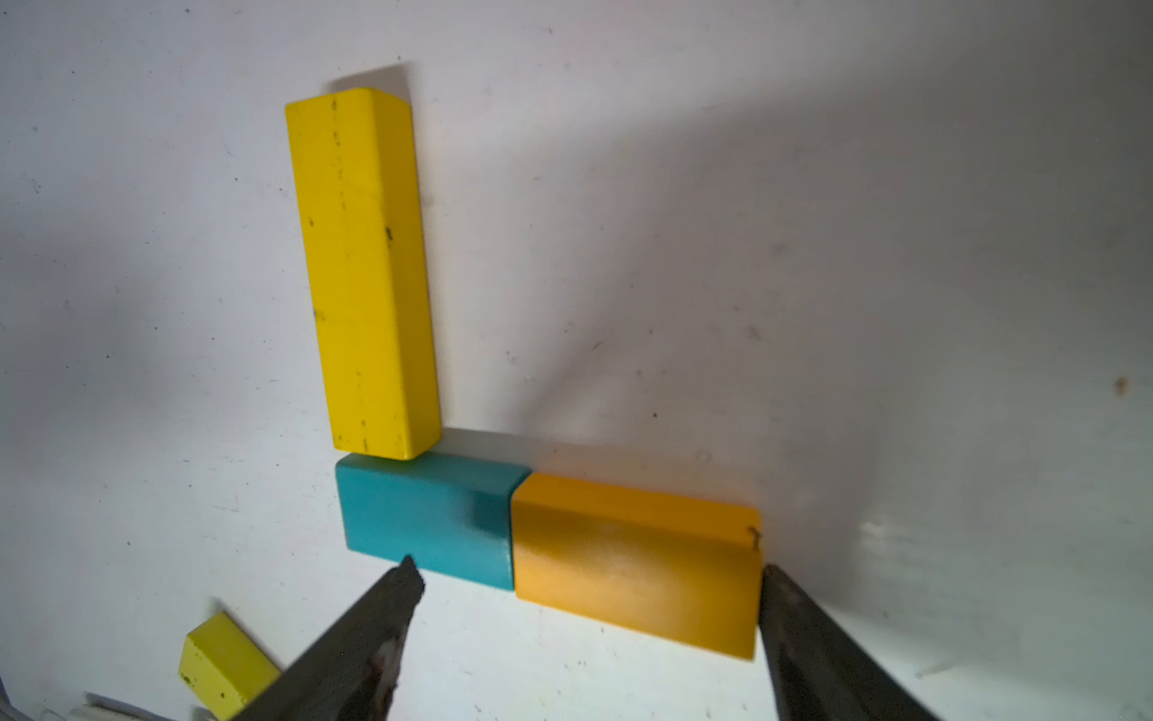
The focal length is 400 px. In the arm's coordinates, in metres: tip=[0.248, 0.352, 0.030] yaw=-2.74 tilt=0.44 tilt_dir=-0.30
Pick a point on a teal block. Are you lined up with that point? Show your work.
Teal block: at (431, 518)
Going straight down, the gripper lands at: (586, 571)
Offset right in the image: about -0.045 m
Offset up in the image: about 0.004 m
Image right, in the arm's axes = (cos(yaw), sin(yaw)) = (cos(-2.74), sin(-2.74)) = (-0.920, -0.391)
Image up, in the arm's axes = (-sin(yaw), cos(yaw)) = (0.391, -0.920)
Move = offset right * image right + offset up * image up = -0.045 * (-0.920, -0.391) + 0.004 * (0.391, -0.920) = (0.043, 0.014) m
New position = tip + move = (0.248, 0.352) + (0.043, 0.014) = (0.291, 0.366) m
Length of the move = sqrt(0.043^2 + 0.014^2) = 0.045 m
Lined up (within 0.02 m)? 0.045 >= 0.02, so no
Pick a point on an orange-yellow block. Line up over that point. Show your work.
Orange-yellow block: at (636, 562)
Going straight down, the gripper lands at: (586, 571)
Offset right in the image: about 0.013 m
Offset up in the image: about 0.005 m
Image right, in the arm's axes = (cos(yaw), sin(yaw)) = (cos(-2.74), sin(-2.74)) = (-0.920, -0.391)
Image up, in the arm's axes = (-sin(yaw), cos(yaw)) = (0.391, -0.920)
Move = offset right * image right + offset up * image up = 0.013 * (-0.920, -0.391) + 0.005 * (0.391, -0.920) = (-0.010, -0.010) m
New position = tip + move = (0.248, 0.352) + (-0.010, -0.010) = (0.238, 0.342) m
Length of the move = sqrt((-0.010)^2 + (-0.010)^2) = 0.014 m
Lined up before the move (within 0.02 m)? 0.014 < 0.02, so yes
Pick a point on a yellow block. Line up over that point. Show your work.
Yellow block: at (366, 274)
Going straight down, the gripper lands at: (586, 571)
Offset right in the image: about -0.058 m
Offset up in the image: about 0.067 m
Image right, in the arm's axes = (cos(yaw), sin(yaw)) = (cos(-2.74), sin(-2.74)) = (-0.920, -0.391)
Image up, in the arm's axes = (-sin(yaw), cos(yaw)) = (0.391, -0.920)
Move = offset right * image right + offset up * image up = -0.058 * (-0.920, -0.391) + 0.067 * (0.391, -0.920) = (0.080, -0.039) m
New position = tip + move = (0.248, 0.352) + (0.080, -0.039) = (0.328, 0.313) m
Length of the move = sqrt(0.080^2 + (-0.039)^2) = 0.089 m
Lined up before the move (within 0.02 m)? 0.089 >= 0.02, so no
